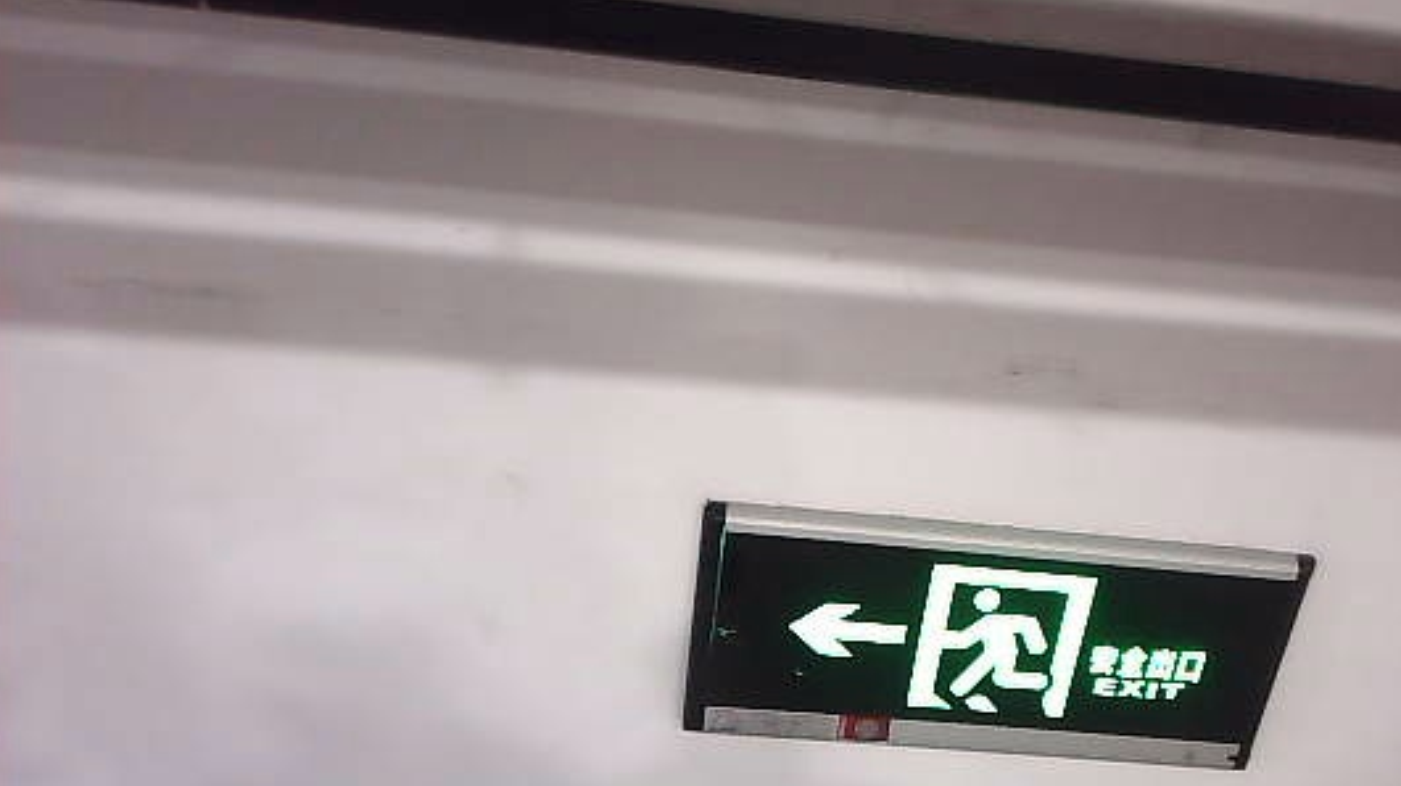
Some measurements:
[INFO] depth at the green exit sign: 61.5 centimetres
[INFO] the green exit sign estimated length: 30.9 centimetres
